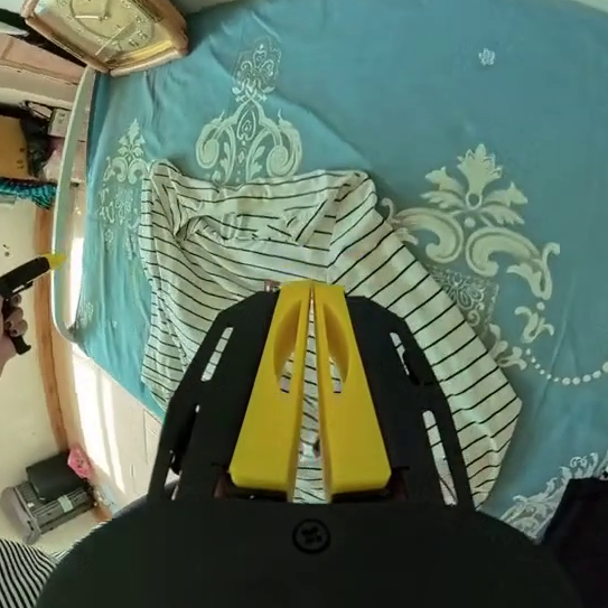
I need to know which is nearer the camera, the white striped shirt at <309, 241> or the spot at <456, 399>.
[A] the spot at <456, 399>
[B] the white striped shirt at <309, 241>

A

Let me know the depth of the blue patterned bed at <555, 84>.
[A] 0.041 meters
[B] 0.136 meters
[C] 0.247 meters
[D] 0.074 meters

C

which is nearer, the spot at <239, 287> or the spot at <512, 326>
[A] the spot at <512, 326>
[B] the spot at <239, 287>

A

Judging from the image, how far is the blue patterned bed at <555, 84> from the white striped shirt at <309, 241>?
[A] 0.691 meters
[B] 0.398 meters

B

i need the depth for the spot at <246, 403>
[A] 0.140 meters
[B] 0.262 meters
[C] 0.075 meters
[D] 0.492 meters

C

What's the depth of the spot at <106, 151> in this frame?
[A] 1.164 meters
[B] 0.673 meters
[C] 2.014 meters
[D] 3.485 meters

B

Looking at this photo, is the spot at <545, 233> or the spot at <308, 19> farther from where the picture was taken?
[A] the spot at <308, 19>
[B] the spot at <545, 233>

A

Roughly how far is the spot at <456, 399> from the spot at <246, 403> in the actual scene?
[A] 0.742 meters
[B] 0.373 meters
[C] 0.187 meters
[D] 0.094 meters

B

